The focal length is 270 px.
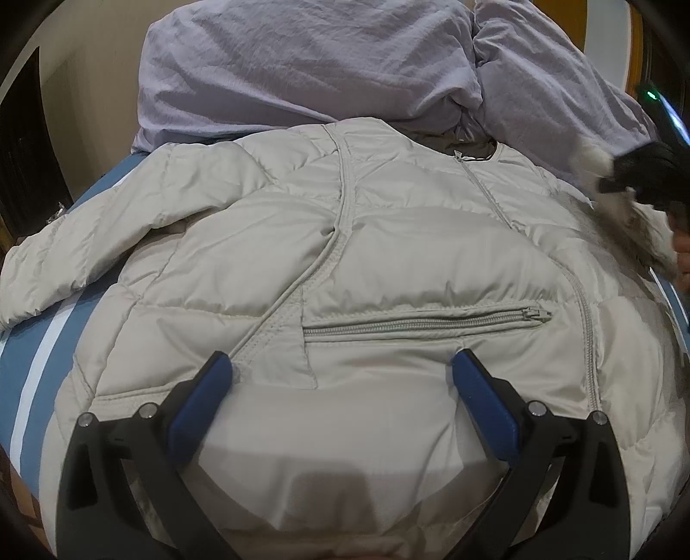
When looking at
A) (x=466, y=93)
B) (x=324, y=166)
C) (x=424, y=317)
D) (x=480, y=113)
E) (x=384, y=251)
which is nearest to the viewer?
(x=424, y=317)

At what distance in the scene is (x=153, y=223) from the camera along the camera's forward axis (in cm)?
14.0

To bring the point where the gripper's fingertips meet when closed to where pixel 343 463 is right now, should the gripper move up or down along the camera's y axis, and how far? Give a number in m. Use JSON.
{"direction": "down", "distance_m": 0.027}

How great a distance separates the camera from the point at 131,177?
0.189 m

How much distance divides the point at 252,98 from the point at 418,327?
381 millimetres

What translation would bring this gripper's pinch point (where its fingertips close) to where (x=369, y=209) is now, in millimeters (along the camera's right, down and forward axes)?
(19, -86, 50)

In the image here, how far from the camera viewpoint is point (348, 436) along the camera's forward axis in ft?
0.270

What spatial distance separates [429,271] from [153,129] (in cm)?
47.7

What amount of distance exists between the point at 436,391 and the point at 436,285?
0.045 m

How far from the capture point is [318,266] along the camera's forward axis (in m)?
0.131

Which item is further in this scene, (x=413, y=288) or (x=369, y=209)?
(x=369, y=209)

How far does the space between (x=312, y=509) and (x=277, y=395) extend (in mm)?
47

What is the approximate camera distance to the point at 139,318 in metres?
0.104

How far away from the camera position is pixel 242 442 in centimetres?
7.7

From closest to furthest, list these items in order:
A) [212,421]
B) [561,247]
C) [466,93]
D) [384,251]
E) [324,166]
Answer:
[212,421], [384,251], [561,247], [324,166], [466,93]

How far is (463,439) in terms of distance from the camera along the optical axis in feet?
0.269

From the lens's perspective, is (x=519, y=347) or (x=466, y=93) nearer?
(x=519, y=347)

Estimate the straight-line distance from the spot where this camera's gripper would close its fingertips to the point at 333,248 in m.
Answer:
0.053

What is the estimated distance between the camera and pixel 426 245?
0.424 ft

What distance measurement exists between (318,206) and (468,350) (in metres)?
0.130

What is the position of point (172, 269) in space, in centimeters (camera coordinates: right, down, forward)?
(-9.9, -0.7, 13.1)

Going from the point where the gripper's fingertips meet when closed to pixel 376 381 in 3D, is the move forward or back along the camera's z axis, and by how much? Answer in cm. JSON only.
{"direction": "back", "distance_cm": 3.1}

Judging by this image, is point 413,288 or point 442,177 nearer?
point 413,288

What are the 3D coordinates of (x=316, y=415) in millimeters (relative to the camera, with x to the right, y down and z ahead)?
(-10, 48, 88)

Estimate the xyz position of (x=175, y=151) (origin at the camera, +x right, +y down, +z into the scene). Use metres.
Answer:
(-0.174, -0.136, 0.212)

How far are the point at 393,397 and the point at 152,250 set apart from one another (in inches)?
6.61

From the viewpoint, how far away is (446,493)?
67 millimetres
